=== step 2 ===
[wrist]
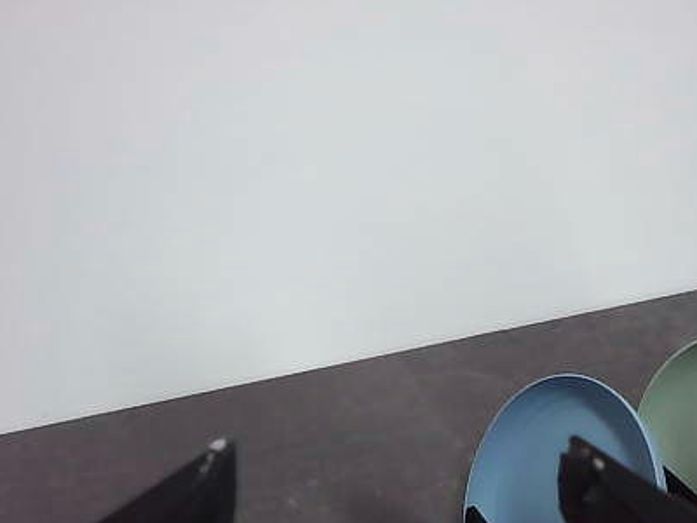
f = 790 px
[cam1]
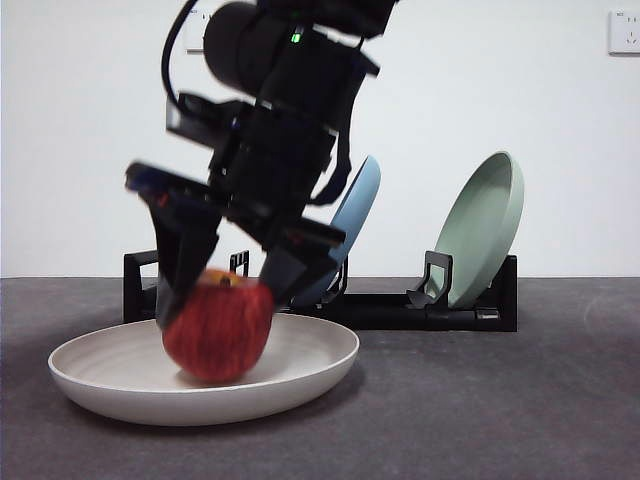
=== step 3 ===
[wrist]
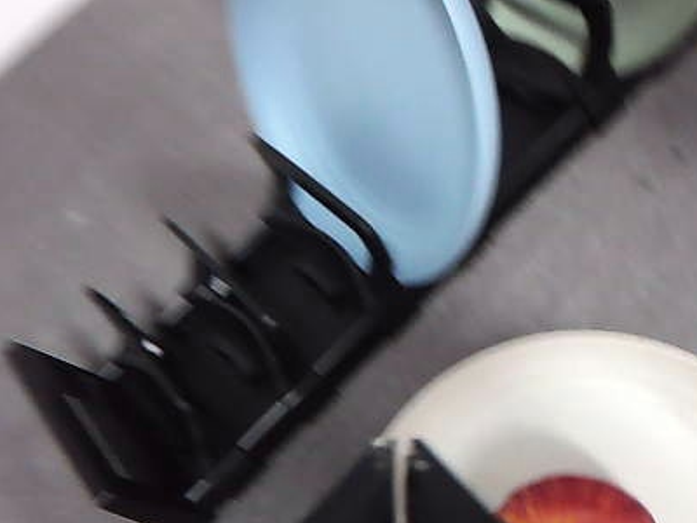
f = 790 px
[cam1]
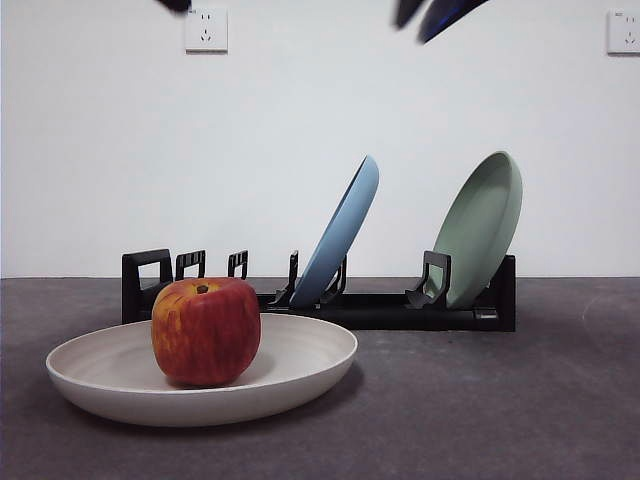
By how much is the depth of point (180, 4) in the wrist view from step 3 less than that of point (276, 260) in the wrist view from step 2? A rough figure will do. 219 millimetres.
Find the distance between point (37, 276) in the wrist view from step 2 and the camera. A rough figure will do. 819 millimetres.
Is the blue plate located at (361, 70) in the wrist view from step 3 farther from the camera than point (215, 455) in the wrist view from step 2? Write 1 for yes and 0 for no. 1
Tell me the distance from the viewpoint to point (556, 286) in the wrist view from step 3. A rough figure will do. 404 millimetres.
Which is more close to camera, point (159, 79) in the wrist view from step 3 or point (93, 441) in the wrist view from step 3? Point (93, 441) in the wrist view from step 3.
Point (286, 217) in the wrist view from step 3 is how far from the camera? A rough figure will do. 461 millimetres.
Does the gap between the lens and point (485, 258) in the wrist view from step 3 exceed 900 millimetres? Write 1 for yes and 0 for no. 0
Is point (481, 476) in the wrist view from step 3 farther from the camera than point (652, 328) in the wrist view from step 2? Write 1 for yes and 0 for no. 0
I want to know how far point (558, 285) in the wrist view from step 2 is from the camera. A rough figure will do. 1012 millimetres.
